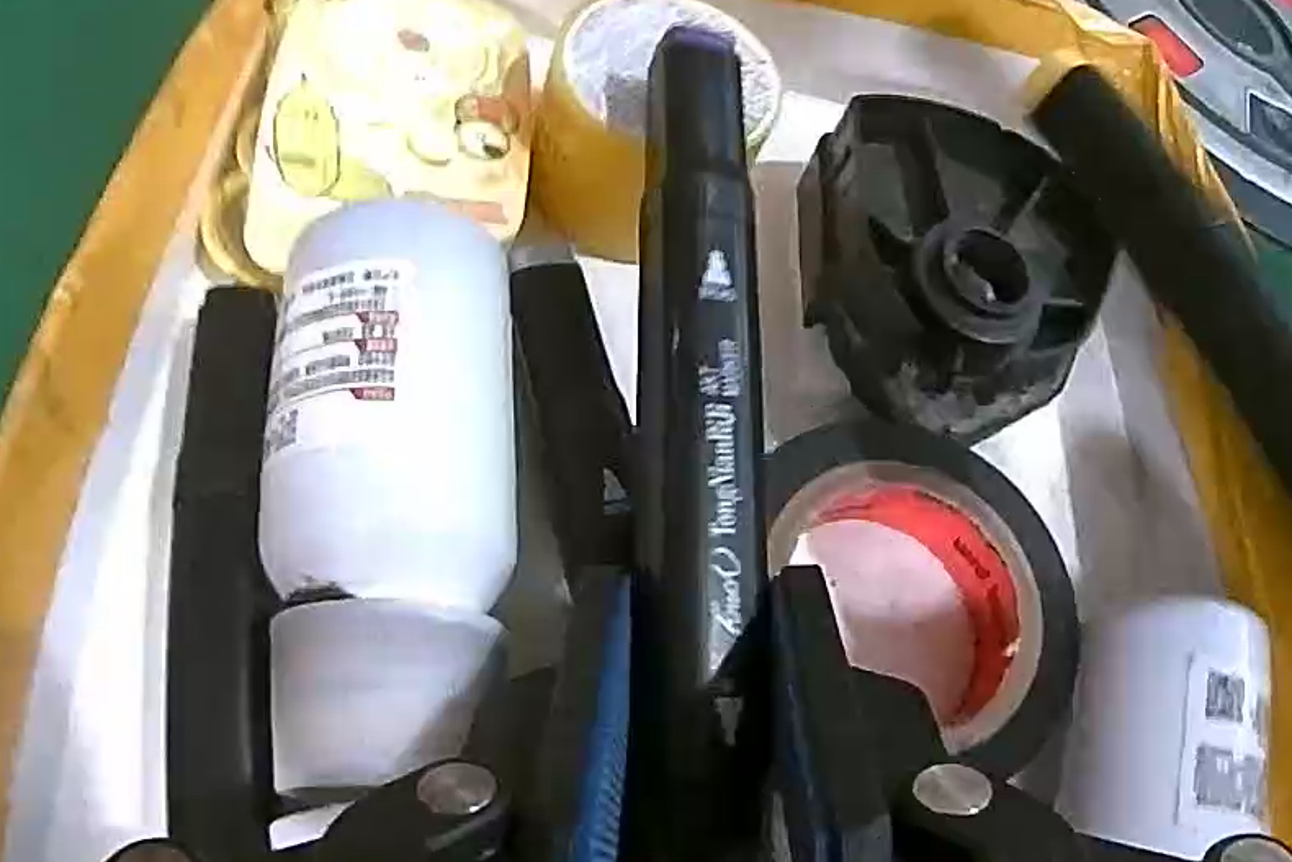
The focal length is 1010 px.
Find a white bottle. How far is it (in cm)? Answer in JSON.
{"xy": [383, 416], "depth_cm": 11.1}
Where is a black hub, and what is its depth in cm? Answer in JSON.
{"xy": [947, 285], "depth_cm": 15.6}
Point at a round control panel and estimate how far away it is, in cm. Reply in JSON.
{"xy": [1209, 48], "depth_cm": 28.2}
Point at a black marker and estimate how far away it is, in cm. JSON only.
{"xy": [694, 383], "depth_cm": 12.0}
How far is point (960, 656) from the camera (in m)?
0.143
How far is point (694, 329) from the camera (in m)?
0.123
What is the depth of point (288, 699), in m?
0.097
